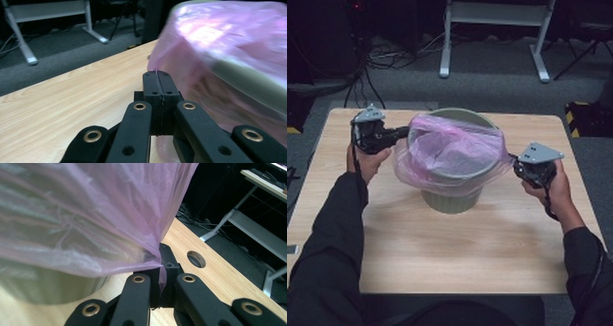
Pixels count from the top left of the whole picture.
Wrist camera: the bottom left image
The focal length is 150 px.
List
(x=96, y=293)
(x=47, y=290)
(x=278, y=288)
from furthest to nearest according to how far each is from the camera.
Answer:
(x=278, y=288) → (x=96, y=293) → (x=47, y=290)

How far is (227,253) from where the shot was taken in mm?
1615

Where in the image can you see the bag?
(101, 216)

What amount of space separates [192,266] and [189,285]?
0.27 meters

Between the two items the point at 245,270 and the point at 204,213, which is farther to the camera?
the point at 204,213

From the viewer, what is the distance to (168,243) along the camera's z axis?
0.34 metres

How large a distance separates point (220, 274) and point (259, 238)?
1581 mm

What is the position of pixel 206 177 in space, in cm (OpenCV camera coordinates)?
(66.2, -70.2, 153.9)

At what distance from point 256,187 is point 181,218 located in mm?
767

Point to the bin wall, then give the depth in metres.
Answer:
(51,288), 0.156 metres

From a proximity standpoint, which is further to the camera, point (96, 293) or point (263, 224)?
point (263, 224)

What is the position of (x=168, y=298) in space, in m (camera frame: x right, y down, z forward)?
(0.014, 0.029, 0.080)

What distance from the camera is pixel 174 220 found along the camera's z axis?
1.382 feet

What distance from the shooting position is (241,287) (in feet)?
1.08

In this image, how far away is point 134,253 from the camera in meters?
0.09

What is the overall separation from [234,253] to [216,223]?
40.8 cm

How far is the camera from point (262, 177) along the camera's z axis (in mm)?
1161

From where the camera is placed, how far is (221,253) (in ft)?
5.17

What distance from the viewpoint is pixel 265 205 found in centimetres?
149.4
